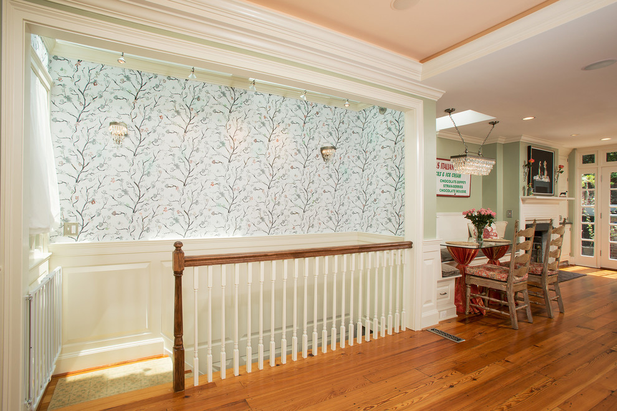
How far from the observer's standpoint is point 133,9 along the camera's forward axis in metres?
1.95

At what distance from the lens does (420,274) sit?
3342mm

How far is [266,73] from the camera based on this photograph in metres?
2.44

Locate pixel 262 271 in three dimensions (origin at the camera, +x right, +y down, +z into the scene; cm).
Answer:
(-35, 50, 242)

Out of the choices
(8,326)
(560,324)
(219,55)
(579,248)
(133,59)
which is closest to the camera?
(8,326)

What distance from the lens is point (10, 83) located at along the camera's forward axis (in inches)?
65.4

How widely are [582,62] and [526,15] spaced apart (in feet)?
2.83

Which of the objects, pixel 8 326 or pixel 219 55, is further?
pixel 219 55

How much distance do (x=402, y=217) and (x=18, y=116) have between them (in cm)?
324

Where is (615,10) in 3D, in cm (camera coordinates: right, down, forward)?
(191, -121, 198)

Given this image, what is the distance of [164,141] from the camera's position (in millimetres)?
3182

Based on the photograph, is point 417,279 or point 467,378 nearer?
point 467,378

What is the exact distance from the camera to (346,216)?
435 centimetres

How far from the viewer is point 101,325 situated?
2.88m

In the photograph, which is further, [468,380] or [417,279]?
[417,279]

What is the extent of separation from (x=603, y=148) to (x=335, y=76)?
6.84 m

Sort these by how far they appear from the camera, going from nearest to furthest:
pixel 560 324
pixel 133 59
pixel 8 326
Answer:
pixel 8 326 < pixel 133 59 < pixel 560 324

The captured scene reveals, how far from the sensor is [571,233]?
6.88m

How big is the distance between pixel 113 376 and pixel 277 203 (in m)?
2.26

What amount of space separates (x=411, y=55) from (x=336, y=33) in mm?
867

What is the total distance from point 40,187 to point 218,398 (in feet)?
5.91

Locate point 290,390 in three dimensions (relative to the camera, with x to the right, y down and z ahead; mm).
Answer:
(-122, 1277, 2197)

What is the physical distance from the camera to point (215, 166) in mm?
3422
